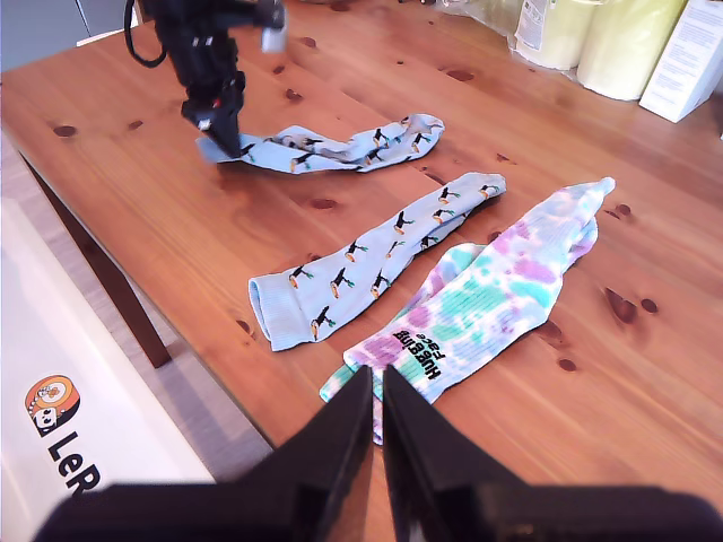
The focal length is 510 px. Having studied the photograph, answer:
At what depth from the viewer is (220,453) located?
1155 millimetres

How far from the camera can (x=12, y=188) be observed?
1680 mm

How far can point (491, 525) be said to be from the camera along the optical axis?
0.052 metres

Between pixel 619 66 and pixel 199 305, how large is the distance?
0.596 metres

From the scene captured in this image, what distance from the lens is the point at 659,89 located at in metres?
0.652

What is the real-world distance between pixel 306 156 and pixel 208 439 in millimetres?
843

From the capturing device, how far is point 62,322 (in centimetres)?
43.4

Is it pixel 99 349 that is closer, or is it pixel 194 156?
pixel 99 349

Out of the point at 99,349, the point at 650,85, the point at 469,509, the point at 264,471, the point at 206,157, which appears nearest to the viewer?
the point at 469,509

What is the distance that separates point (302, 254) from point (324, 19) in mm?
517

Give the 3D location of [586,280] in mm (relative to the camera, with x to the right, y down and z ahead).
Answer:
(207, 6, 489)

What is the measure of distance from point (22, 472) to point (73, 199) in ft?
1.027

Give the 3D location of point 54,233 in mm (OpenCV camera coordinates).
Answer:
(-945, -123, 1542)

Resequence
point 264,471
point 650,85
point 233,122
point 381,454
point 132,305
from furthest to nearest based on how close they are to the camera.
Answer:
point 132,305 > point 650,85 > point 233,122 > point 381,454 > point 264,471

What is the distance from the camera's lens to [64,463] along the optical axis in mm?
353

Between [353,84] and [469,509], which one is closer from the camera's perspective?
[469,509]

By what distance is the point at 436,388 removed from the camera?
398 millimetres

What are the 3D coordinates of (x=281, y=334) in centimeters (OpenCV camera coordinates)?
(-7.4, 5.1, 43.1)

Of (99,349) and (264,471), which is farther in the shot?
(99,349)

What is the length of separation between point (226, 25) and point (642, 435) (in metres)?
0.495

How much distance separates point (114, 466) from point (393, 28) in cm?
73.7

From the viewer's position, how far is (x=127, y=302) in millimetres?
1071

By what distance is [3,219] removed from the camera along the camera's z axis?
1.694ft
